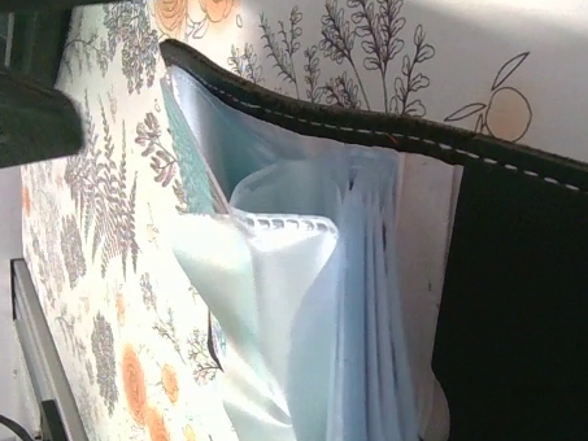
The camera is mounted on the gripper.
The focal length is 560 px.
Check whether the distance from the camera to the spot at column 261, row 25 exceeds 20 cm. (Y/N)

N

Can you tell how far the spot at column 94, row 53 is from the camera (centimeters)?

30.7

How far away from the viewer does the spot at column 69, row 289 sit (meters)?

0.417

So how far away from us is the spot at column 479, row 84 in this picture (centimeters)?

9.5

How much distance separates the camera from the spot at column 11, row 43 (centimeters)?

32.7

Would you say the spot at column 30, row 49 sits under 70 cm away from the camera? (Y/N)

Y

